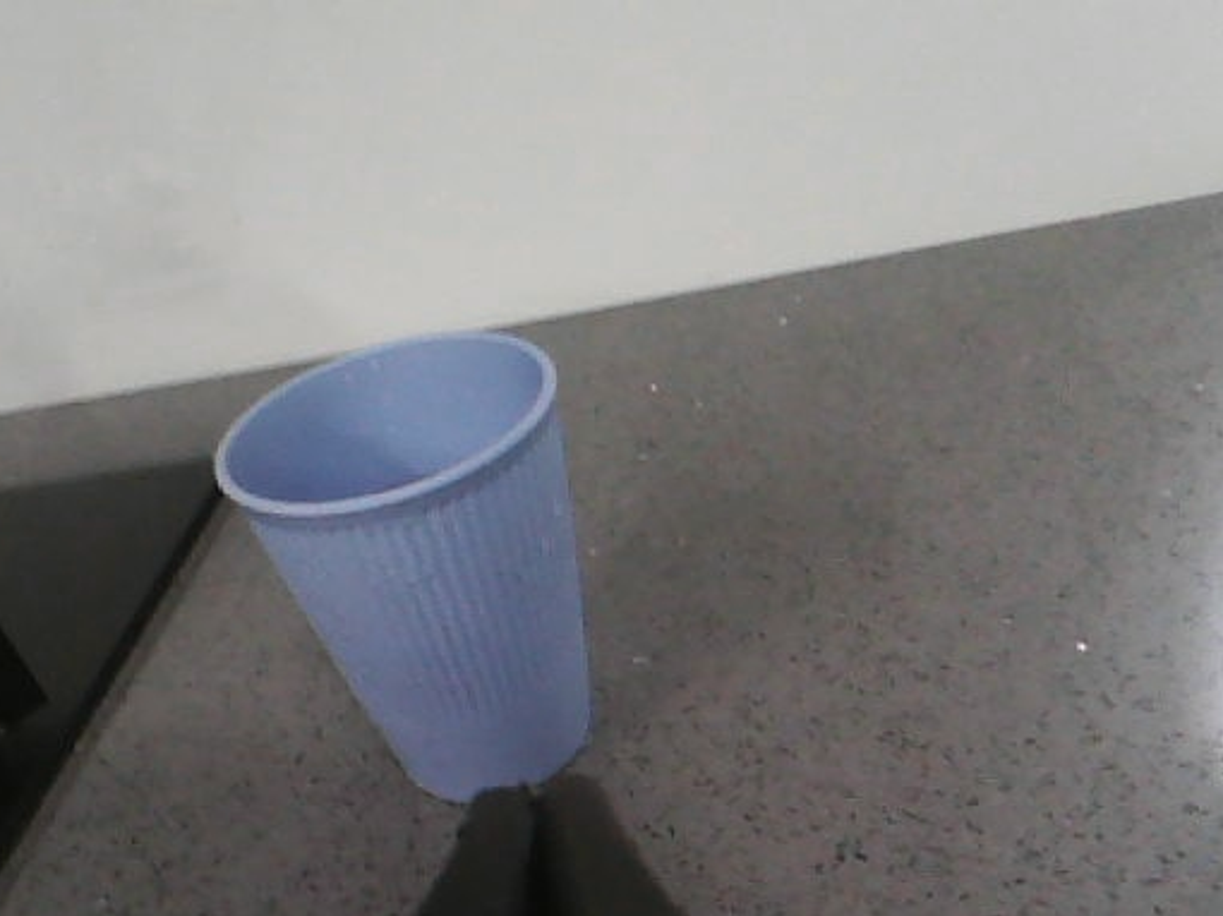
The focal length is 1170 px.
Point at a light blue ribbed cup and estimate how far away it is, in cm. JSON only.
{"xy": [444, 660], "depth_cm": 27.4}
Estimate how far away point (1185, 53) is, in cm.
47.8
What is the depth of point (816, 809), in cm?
28.7
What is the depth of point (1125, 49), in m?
0.481
